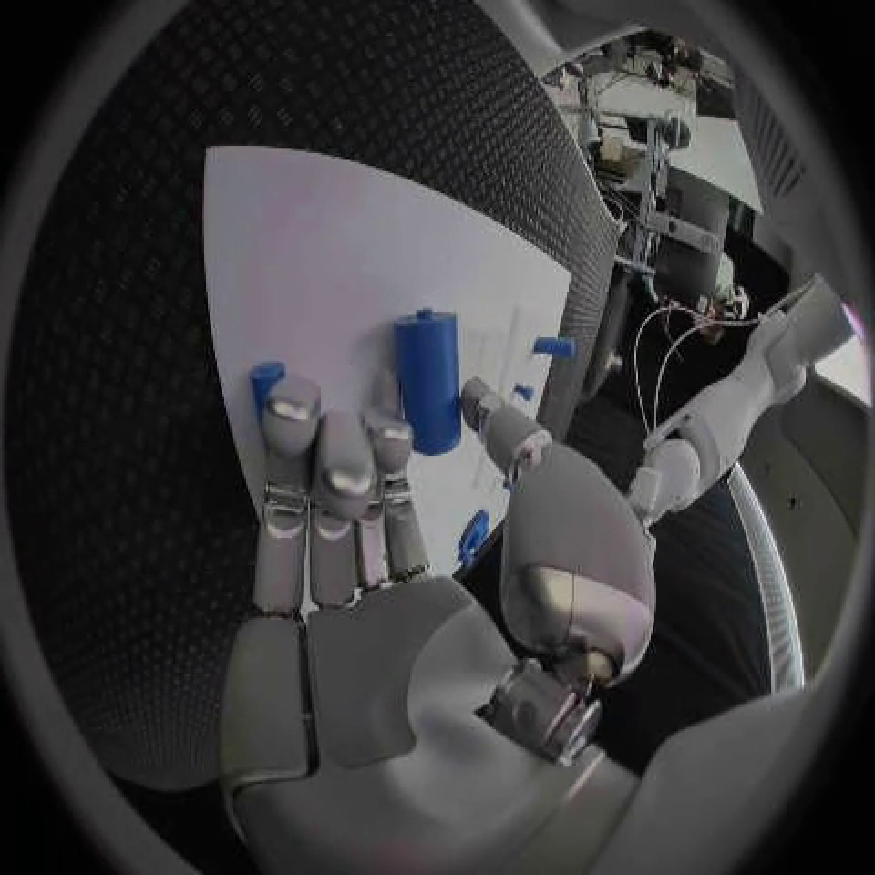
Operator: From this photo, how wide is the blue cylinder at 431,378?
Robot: Approx. 3.2 centimetres
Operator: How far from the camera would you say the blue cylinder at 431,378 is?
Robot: Approx. 12.3 centimetres
